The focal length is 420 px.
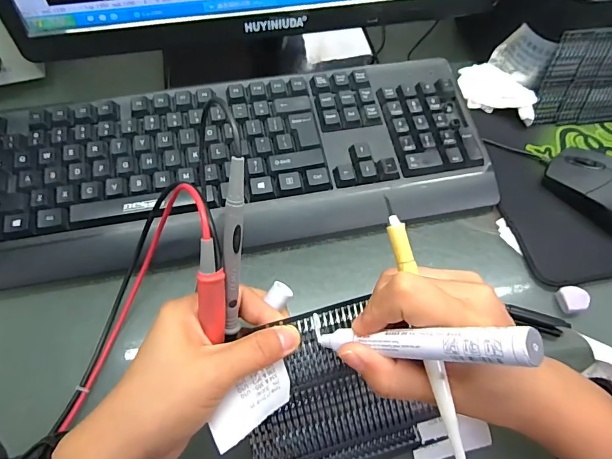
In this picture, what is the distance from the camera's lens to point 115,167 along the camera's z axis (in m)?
0.346

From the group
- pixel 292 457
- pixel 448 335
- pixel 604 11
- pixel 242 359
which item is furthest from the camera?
pixel 604 11

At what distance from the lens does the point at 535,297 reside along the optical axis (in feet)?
1.093

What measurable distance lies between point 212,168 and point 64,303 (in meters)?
0.159

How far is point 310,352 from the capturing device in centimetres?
26.4

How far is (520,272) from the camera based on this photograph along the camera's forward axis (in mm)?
345

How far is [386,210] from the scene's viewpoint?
1.175ft

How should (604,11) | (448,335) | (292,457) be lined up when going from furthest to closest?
(604,11)
(292,457)
(448,335)

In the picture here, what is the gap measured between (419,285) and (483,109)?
1.015 ft

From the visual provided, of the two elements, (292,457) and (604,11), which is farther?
(604,11)

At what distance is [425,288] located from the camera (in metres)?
0.198

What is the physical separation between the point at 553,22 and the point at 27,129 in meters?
0.468

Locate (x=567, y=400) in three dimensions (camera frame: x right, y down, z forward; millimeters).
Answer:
(142, 93, 225)

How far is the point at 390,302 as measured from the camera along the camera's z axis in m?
0.200

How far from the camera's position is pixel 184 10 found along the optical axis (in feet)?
1.180

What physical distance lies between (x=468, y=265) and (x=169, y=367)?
0.819 ft

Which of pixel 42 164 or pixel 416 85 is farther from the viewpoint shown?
pixel 416 85

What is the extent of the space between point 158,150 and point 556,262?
1.140 ft

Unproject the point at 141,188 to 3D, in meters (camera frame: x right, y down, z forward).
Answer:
(-0.135, -0.033, 0.341)

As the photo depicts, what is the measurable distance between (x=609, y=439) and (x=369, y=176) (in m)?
0.233

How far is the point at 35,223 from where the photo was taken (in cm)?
32.4

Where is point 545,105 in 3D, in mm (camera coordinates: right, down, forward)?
(238, -123, 412)

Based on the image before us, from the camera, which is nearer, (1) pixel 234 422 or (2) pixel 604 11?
(1) pixel 234 422
